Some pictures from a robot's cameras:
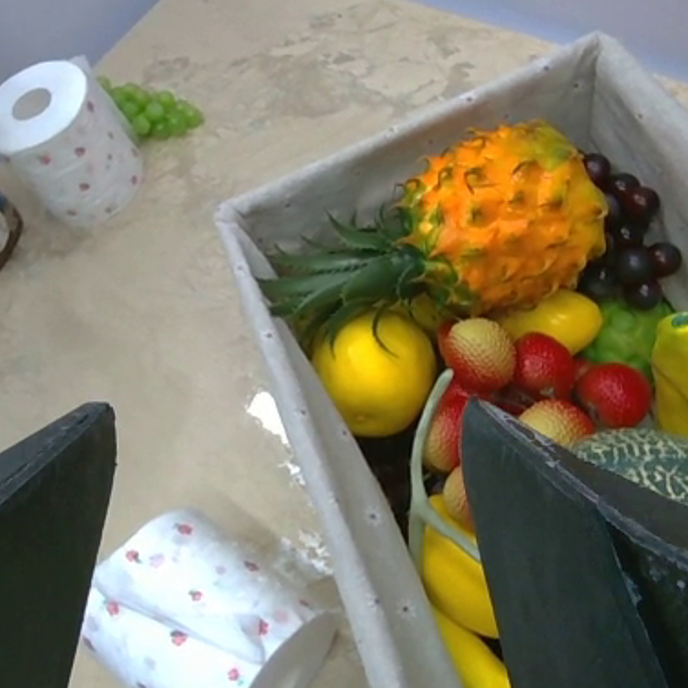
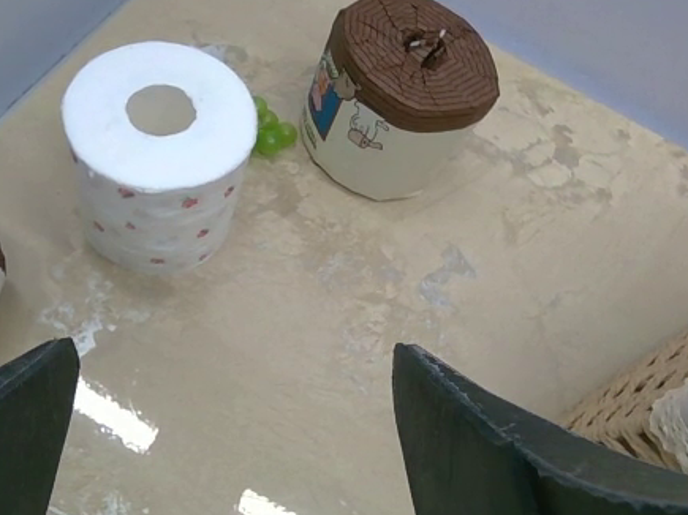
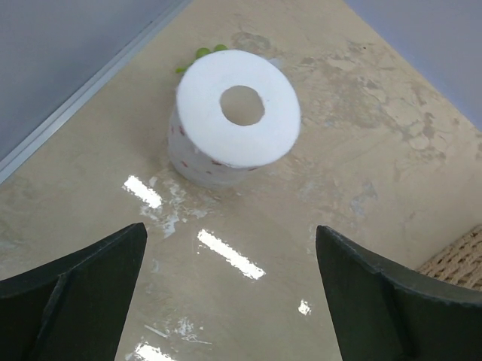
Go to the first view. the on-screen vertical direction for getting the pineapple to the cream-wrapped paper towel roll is down
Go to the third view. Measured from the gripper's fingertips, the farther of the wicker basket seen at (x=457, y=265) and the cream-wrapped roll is the wicker basket.
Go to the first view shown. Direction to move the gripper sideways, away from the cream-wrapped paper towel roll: right.
